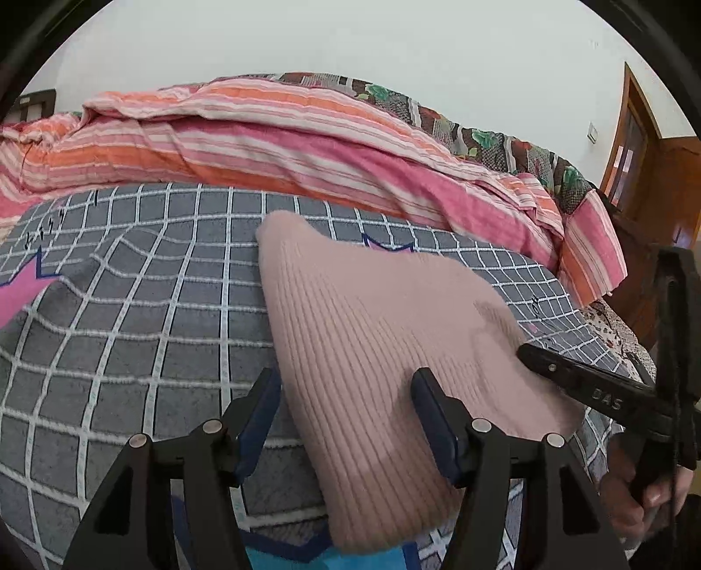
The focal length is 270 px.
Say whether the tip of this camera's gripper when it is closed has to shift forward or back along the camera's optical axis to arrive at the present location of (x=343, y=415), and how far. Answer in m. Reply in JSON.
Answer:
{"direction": "back", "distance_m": 0.022}

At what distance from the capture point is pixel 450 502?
7.8 centimetres

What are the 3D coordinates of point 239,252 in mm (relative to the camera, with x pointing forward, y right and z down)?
(268, -115, -56)

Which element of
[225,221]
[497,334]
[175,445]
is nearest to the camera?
[175,445]

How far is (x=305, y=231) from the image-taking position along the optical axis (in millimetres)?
246

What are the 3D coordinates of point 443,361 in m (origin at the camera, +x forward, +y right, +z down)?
(0.146, 0.056, 0.033)

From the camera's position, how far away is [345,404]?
0.370ft

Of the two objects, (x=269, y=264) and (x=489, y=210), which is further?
(x=489, y=210)

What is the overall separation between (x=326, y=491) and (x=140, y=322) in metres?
0.16

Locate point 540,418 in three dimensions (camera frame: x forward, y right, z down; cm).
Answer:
(12.5, 12.1, 7.1)

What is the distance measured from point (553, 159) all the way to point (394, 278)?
650mm

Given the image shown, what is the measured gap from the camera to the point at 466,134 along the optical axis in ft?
1.67

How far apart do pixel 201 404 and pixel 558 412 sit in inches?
8.72

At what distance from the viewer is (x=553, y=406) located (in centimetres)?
13.4

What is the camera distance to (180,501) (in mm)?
77

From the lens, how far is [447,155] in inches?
17.52

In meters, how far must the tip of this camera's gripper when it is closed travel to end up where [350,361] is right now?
0.008

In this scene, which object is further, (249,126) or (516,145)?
(516,145)

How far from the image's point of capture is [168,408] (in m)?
0.11

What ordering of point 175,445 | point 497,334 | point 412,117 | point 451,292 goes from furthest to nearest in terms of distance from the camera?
point 412,117
point 451,292
point 497,334
point 175,445

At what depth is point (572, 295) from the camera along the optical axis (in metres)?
0.45

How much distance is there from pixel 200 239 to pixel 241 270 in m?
0.08

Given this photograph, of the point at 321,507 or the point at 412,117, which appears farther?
the point at 412,117

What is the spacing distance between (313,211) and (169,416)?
290mm

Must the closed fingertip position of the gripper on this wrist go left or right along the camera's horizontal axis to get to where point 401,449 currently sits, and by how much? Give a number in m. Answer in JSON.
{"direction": "right", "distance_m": 0.022}

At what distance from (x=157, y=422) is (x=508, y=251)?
55.5 cm

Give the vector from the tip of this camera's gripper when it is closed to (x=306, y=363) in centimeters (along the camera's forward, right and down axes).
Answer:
(0.1, -2.0, -0.6)
